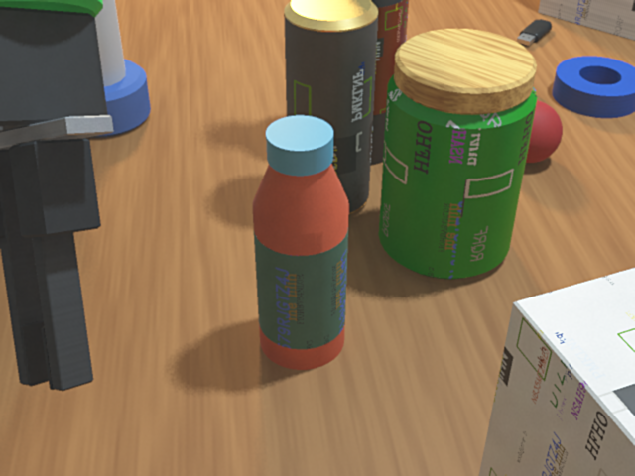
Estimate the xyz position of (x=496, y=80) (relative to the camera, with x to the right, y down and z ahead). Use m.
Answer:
(0.089, -0.078, 0.418)

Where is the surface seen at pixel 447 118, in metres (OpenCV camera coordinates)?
(0.066, -0.060, 0.423)

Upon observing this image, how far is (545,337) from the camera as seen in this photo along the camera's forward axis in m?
0.234

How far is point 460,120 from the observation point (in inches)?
16.59

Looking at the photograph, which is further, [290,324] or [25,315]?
[290,324]

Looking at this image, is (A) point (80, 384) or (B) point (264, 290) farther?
(B) point (264, 290)

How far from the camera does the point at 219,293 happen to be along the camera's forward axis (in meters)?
0.480

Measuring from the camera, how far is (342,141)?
1.631ft

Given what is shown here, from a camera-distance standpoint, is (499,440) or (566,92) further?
(566,92)

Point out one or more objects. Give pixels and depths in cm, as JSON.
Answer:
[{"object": "can", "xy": [335, 80], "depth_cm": 47.1}]

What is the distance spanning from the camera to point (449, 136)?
16.73 inches

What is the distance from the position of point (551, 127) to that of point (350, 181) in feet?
0.483

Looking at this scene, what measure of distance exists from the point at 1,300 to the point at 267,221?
186mm

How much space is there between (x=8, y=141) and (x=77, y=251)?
0.709 ft

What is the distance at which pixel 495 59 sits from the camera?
0.436 metres

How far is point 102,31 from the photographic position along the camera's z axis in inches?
22.74

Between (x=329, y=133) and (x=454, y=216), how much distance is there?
11.3cm

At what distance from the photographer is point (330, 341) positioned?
1.408 ft
